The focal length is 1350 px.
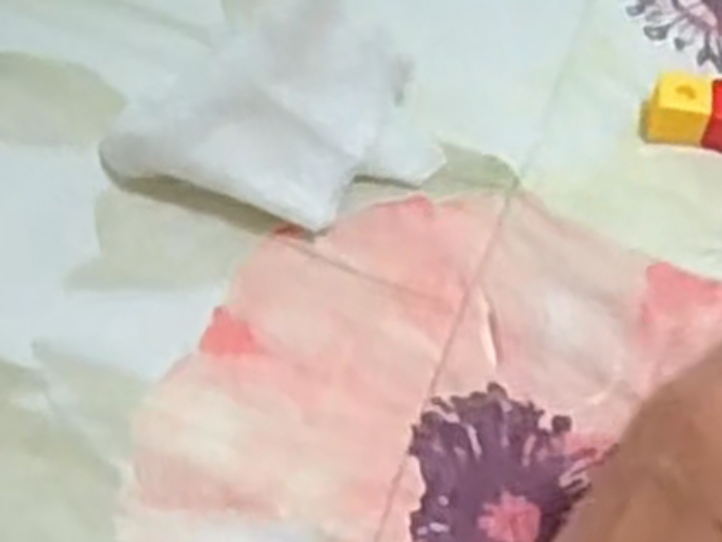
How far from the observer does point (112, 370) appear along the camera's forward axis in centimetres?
36.5

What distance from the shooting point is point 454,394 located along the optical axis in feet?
1.219

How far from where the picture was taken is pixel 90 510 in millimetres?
345

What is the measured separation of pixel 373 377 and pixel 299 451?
3.1 cm

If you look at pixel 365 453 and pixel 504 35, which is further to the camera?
pixel 504 35

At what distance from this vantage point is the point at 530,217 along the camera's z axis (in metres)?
0.400

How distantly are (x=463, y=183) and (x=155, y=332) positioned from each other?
0.102 m

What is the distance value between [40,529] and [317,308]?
0.097 metres

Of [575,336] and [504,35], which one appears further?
[504,35]

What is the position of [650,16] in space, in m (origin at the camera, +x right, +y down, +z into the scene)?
(0.095, -0.084, 0.444)

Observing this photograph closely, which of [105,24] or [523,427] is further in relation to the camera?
[105,24]

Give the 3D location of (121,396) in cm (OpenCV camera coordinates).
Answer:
(-6.4, 3.4, 36.1)

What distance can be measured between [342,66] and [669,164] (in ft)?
0.345

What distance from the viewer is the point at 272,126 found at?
0.381 m

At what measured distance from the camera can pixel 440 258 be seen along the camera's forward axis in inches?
15.43

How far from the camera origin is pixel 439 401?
37.0 centimetres

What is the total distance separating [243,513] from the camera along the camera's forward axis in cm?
34.6

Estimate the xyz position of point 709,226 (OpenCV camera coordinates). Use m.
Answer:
(0.104, -0.013, 0.402)

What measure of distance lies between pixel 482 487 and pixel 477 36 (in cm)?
15.1

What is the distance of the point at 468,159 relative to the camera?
40.8 centimetres

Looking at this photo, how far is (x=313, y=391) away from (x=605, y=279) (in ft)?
0.301
